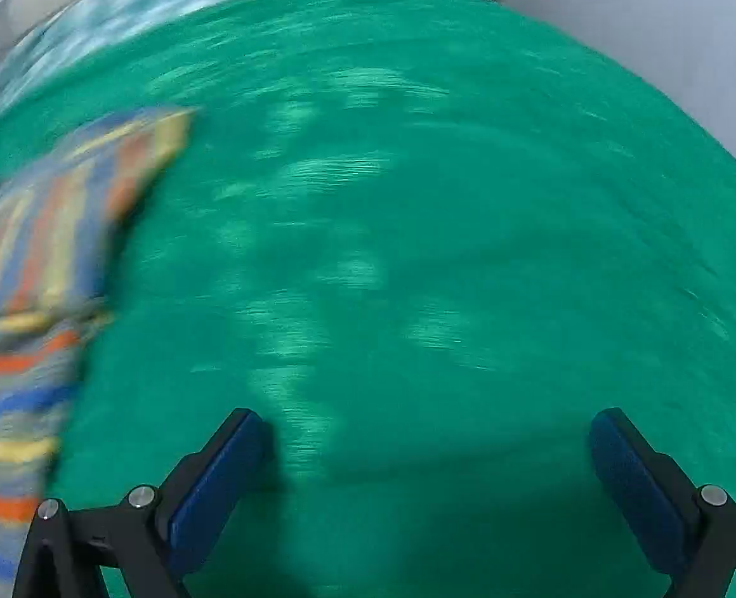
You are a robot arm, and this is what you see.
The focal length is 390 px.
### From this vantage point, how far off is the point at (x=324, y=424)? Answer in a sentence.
Measured from the camera, the point at (x=324, y=424) is 11.4 cm away.

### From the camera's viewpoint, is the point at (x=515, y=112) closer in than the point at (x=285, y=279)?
No.

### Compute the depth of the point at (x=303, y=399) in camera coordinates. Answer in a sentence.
The point at (x=303, y=399) has a depth from the camera of 11.9 cm.

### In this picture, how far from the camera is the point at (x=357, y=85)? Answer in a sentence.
The camera is separated from the point at (x=357, y=85) by 22.9 cm.

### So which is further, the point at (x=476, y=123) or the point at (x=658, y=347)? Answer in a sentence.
Ranking the point at (x=476, y=123) and the point at (x=658, y=347) by depth, the farther comes out as the point at (x=476, y=123).

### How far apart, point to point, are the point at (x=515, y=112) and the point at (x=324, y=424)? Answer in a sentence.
In the real scene, the point at (x=515, y=112) and the point at (x=324, y=424) are separated by 19.4 cm, point to point.

